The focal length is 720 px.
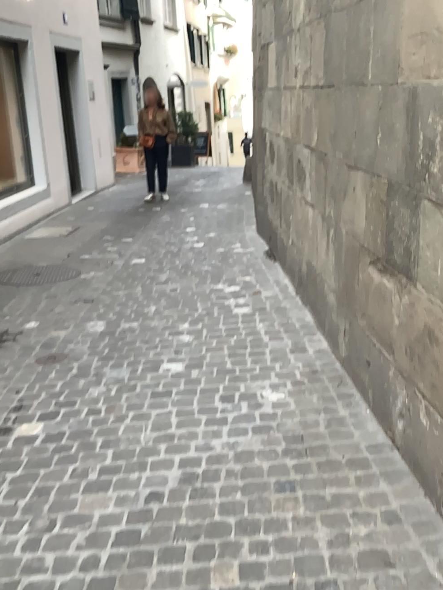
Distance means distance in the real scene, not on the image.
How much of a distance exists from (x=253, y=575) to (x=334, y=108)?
2265mm

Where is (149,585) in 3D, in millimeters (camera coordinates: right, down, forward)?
(-216, 869, 2189)

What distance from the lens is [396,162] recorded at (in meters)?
2.68

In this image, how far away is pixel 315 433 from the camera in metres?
3.02

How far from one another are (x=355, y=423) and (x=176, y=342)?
147 cm

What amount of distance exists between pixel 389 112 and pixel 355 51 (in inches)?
21.6

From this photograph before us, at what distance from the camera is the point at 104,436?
124 inches

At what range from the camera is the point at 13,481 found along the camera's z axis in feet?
9.42

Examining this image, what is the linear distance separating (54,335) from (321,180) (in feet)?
6.28

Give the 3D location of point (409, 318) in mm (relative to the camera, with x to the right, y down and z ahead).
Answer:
(682, 86, 2607)

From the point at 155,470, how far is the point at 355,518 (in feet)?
2.69

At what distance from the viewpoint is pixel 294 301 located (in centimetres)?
483

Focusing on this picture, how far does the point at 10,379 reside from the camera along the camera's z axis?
3.92m

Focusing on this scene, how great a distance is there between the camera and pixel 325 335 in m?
4.10

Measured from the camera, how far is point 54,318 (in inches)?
192

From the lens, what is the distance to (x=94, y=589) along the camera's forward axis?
220cm

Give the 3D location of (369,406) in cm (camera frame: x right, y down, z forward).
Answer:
(65, 49, 316)
